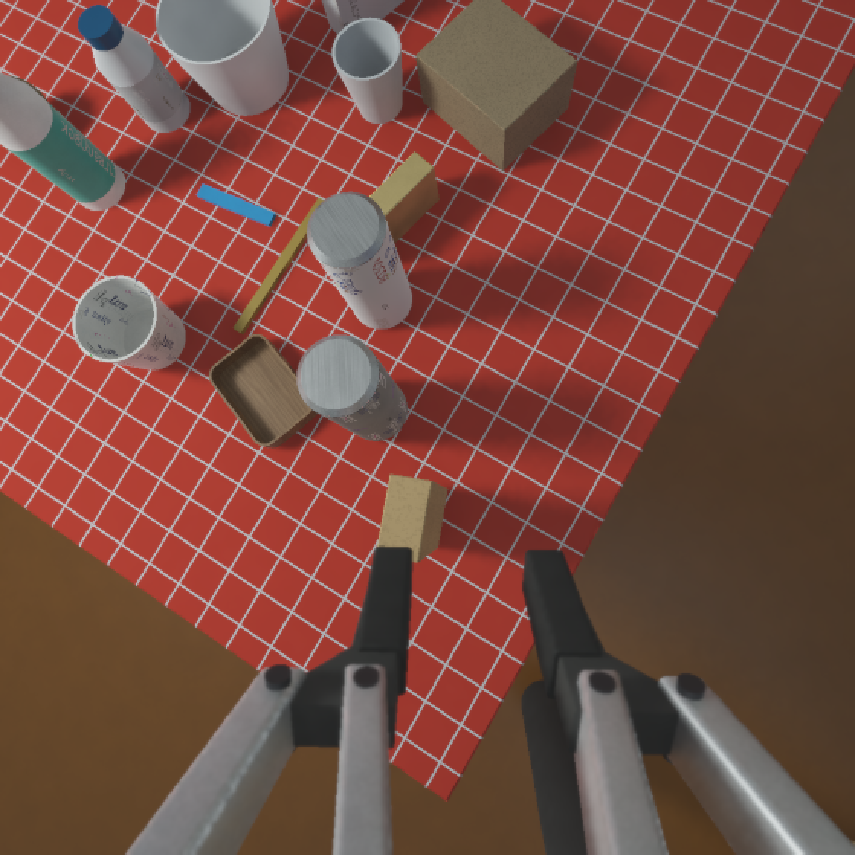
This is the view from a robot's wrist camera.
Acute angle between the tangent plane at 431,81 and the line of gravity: 0 deg
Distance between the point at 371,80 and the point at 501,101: 4.2 inches
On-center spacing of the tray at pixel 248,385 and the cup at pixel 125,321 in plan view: 4.8 inches
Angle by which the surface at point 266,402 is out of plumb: 90 deg
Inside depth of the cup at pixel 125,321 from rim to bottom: 2.0 inches
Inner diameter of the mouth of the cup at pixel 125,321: 2.7 inches
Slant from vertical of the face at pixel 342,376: 90 deg
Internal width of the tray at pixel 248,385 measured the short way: 2.2 inches
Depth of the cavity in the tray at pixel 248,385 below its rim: 0.6 inches
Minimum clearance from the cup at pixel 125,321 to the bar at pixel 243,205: 4.2 inches
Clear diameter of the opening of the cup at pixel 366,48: 2.1 inches
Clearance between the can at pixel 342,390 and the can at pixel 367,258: 1.8 inches
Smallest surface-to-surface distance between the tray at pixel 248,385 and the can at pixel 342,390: 1.0 inches
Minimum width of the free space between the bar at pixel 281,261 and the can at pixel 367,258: 2.7 inches
